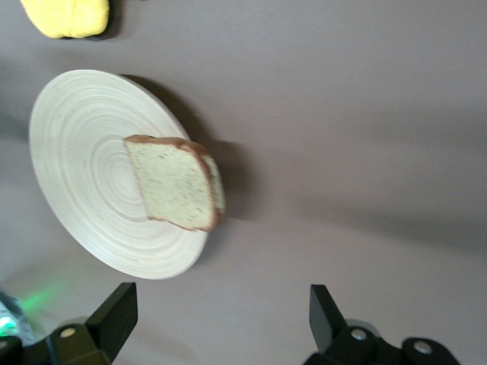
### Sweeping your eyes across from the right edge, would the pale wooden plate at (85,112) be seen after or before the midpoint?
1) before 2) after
2

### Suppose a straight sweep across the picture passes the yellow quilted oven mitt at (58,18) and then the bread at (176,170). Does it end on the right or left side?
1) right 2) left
1

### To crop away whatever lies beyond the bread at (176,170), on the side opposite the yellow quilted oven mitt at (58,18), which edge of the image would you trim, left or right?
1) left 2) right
2

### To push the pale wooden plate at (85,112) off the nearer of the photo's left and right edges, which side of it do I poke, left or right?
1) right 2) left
1

